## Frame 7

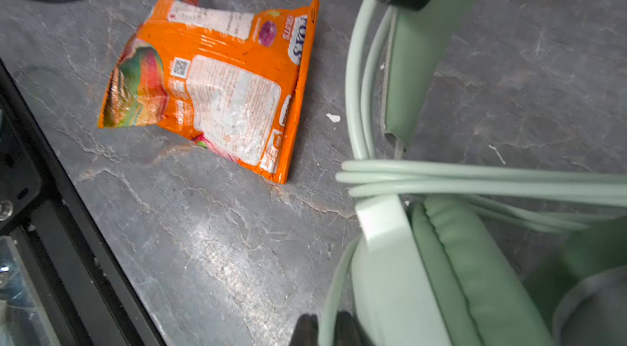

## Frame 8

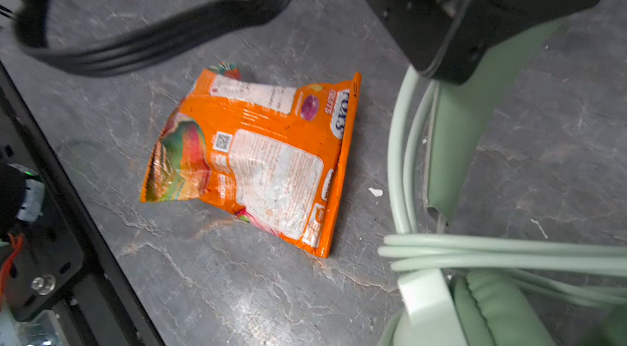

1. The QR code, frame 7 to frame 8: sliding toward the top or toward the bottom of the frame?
toward the bottom
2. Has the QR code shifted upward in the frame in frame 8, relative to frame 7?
no
